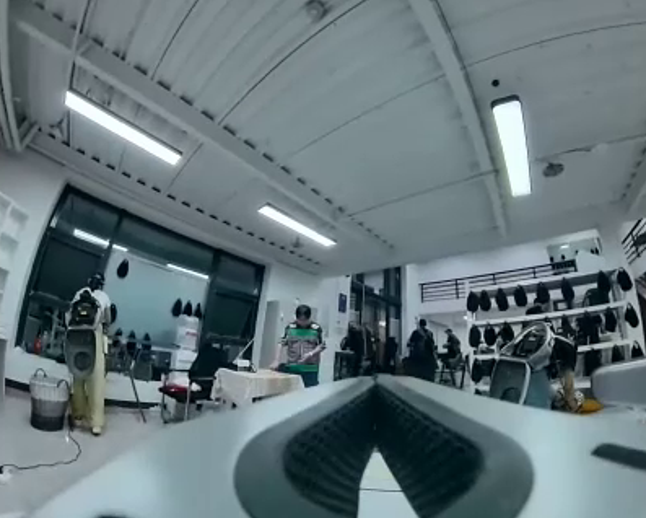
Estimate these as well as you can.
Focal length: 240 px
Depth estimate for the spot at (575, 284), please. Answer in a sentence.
In this image, the depth of the spot at (575, 284) is roughly 1916 mm.
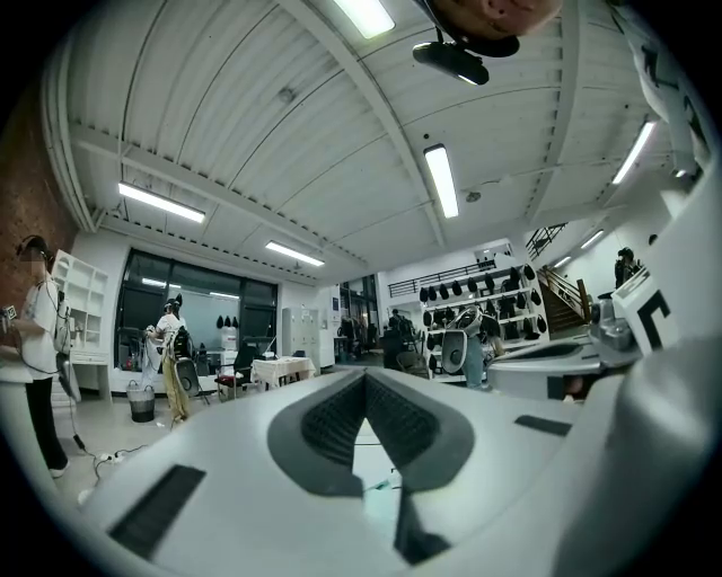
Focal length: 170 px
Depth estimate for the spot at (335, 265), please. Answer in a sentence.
In this image, the depth of the spot at (335, 265) is roughly 4259 mm.
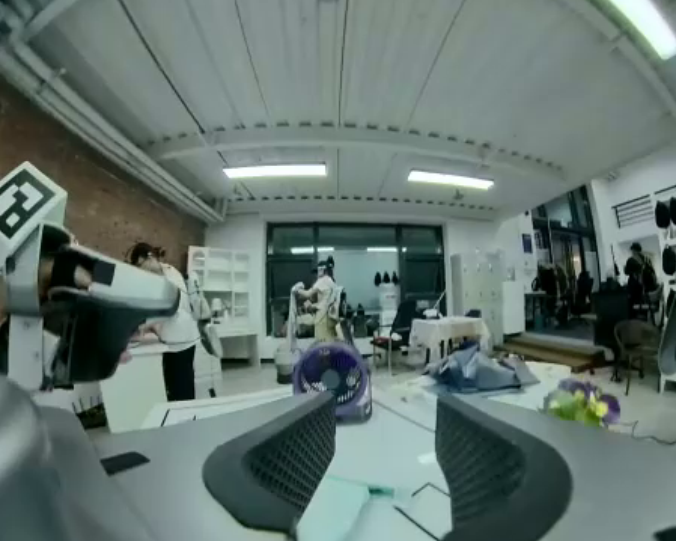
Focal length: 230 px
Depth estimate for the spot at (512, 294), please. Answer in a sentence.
In this image, the depth of the spot at (512, 294) is roughly 3373 mm.
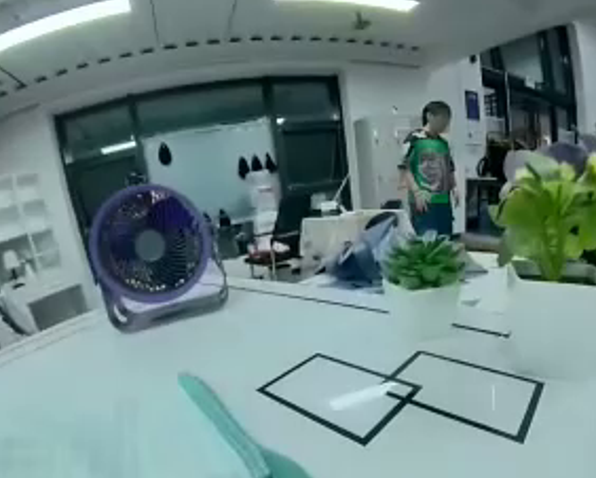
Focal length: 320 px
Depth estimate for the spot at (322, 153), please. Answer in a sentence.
In this image, the depth of the spot at (322, 153) is roughly 4436 mm.
